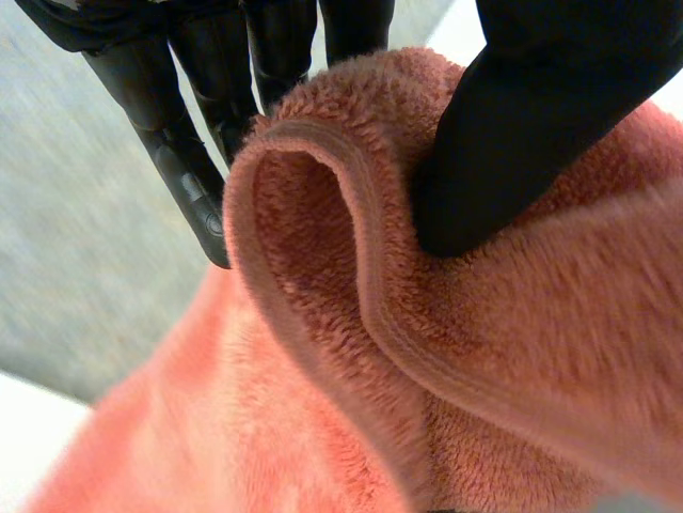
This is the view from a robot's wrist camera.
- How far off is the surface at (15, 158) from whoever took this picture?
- Around 45.5 cm.
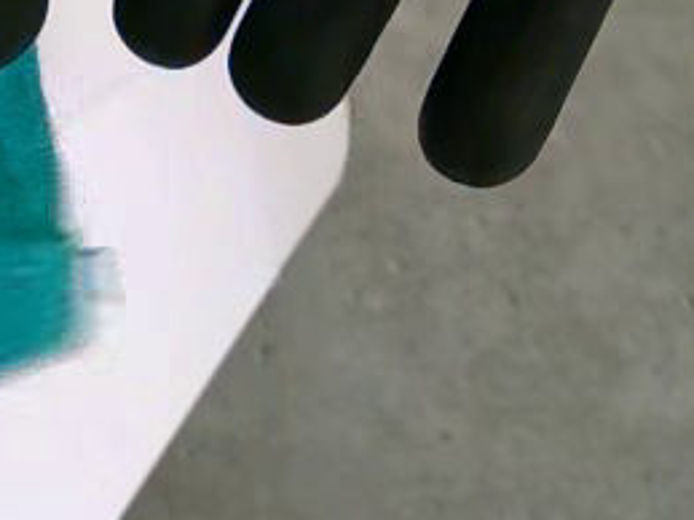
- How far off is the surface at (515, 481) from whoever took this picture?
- Around 72.8 cm.
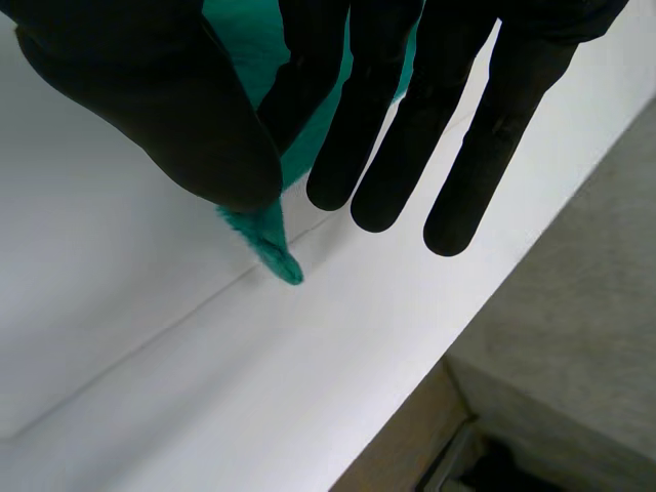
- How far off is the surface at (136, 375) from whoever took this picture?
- Around 16.0 cm.
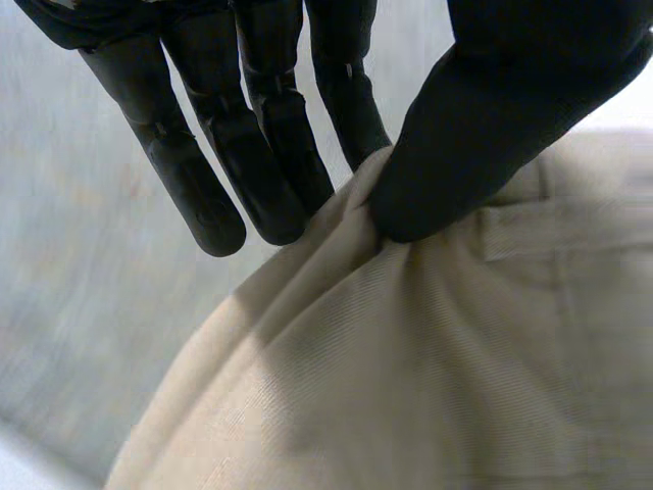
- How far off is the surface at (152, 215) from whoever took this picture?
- Around 52.5 cm.
